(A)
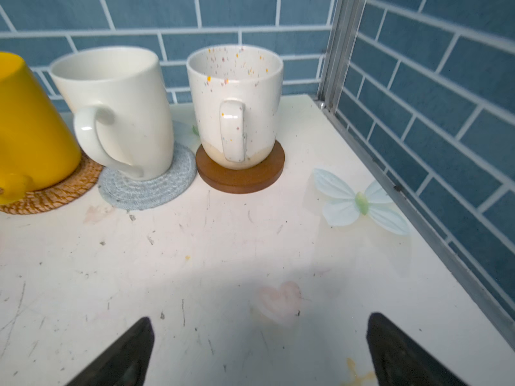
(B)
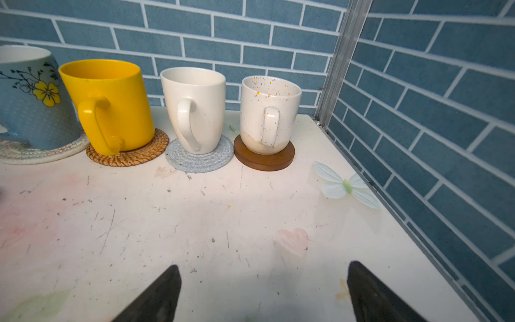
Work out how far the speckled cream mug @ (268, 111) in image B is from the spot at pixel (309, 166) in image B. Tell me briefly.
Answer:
Close to 13.9 centimetres.
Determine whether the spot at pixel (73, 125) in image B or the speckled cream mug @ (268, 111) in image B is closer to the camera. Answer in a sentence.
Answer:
It looks like the speckled cream mug @ (268, 111) in image B is nearer.
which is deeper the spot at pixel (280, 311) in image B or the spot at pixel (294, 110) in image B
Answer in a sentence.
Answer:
The spot at pixel (294, 110) in image B is farther.
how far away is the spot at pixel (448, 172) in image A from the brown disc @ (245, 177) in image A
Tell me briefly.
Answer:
Roughly 23.4 centimetres in a straight line.
